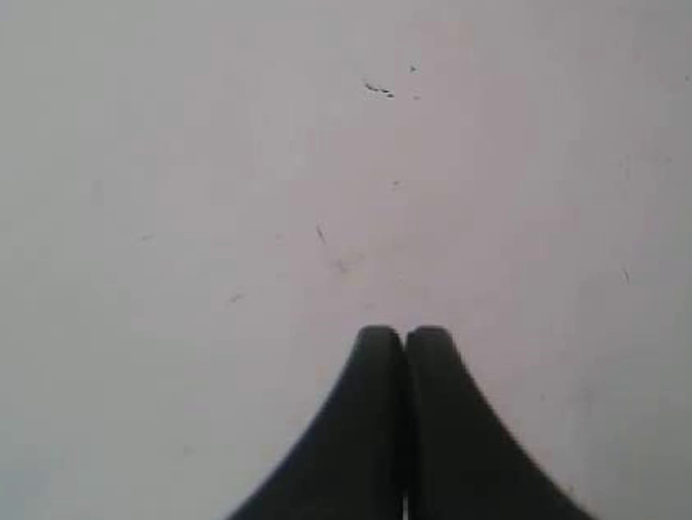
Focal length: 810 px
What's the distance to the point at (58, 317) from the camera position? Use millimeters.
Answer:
270 millimeters
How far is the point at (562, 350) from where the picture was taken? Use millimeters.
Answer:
230 millimeters
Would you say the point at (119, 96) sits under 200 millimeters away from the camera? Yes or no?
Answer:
No
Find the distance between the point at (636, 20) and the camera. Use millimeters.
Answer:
302 millimeters
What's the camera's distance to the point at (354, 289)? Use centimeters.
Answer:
25.5 centimeters
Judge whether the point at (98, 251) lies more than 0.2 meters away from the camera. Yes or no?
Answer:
Yes
